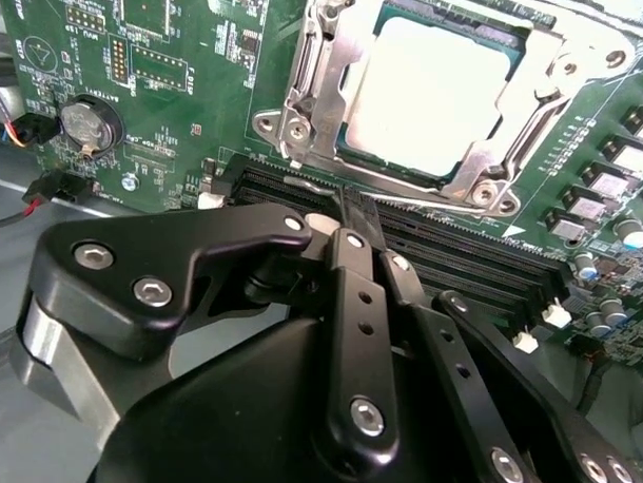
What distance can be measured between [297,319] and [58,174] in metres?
0.142

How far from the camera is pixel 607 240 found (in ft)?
0.521

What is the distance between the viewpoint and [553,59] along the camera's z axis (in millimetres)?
116

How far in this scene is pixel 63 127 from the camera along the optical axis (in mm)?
167

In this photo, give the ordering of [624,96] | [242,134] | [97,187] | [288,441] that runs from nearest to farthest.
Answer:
[288,441], [624,96], [242,134], [97,187]

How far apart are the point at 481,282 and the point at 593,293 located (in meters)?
0.048

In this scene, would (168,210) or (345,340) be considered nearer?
(345,340)

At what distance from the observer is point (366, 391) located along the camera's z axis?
68mm

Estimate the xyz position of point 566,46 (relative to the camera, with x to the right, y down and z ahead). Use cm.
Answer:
(6.8, -5.4, 11.5)

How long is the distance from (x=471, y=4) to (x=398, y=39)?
0.021 m

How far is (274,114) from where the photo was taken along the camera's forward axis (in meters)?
0.146

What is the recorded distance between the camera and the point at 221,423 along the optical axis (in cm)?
6.0

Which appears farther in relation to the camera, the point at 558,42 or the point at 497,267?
the point at 497,267

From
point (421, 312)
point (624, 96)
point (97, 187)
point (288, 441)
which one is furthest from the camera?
point (97, 187)

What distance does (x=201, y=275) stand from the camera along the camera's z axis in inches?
3.60

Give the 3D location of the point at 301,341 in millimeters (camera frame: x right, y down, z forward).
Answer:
(-4, 20, 84)

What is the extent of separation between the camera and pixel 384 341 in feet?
0.273

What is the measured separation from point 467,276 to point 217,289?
0.116 metres

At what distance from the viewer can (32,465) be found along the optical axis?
0.115 m

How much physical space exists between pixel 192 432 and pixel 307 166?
114 mm

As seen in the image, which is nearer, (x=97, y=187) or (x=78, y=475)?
(x=78, y=475)

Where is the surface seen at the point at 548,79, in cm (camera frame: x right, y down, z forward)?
(6.6, -4.7, 12.0)

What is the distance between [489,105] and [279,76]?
0.222ft
